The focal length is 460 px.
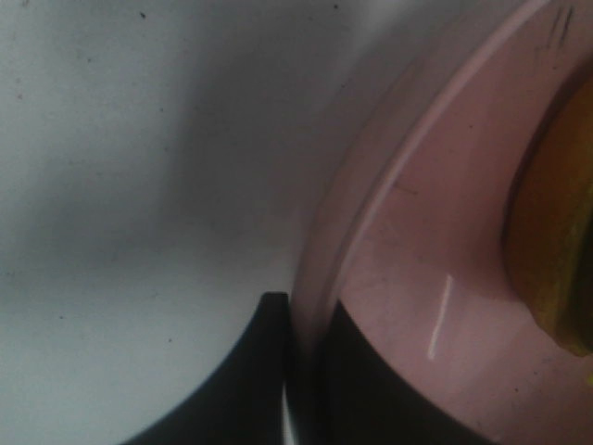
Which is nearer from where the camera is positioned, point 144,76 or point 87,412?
point 144,76

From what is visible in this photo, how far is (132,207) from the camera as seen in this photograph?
0.14m

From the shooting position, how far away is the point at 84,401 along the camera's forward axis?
0.497 ft

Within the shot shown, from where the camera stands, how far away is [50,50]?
0.12m

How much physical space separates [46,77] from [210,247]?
2.65 inches

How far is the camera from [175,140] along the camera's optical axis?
13.6 cm

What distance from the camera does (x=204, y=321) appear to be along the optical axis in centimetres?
16.0

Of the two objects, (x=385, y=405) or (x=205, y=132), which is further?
(x=205, y=132)

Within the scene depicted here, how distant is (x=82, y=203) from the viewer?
13.1 cm

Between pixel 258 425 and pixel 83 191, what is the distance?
92mm

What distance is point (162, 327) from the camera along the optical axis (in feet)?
0.51

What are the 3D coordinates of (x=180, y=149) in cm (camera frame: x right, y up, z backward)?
(-3.4, 1.6, -13.7)

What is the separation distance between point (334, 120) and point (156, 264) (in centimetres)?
7.4

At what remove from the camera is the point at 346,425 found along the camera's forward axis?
63 millimetres

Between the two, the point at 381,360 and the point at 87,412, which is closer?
the point at 381,360

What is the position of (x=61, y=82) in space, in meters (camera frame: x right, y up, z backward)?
(-0.060, 0.031, -0.119)

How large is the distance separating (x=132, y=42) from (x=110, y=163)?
33 millimetres
